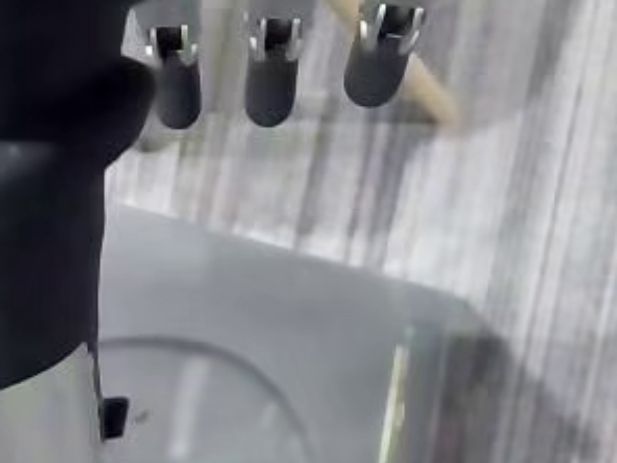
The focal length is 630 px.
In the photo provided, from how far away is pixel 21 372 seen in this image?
5.8 centimetres

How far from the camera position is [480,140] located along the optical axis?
24.64 inches

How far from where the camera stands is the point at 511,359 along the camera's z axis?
0.58 m

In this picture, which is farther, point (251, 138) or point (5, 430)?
point (251, 138)

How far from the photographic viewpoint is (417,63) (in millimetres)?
601

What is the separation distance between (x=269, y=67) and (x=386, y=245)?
48.8cm

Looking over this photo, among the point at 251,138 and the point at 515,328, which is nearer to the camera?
the point at 515,328

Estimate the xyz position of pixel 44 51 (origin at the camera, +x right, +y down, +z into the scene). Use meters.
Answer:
(-0.020, -0.014, 0.047)

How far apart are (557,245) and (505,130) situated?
0.12 meters

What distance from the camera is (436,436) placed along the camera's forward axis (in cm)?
59.9

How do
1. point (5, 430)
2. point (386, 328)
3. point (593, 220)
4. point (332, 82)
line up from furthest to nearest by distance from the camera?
point (332, 82), point (593, 220), point (386, 328), point (5, 430)

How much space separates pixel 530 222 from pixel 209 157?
1.190 ft

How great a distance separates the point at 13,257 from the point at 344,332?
14.34 inches

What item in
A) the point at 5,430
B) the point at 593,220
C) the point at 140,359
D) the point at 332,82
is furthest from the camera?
the point at 332,82

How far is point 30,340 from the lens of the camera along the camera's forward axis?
0.06m

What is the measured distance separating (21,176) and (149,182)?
77.1cm

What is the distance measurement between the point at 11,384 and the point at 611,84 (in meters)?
0.61

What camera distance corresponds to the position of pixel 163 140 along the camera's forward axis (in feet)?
2.61

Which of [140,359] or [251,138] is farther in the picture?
[251,138]

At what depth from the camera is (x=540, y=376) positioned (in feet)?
1.88

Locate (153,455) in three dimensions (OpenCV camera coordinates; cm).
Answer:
(-6.5, 9.4, 25.4)

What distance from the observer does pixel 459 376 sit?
1.963 feet

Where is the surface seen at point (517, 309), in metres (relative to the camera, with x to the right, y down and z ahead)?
(0.180, 0.070, 0.589)
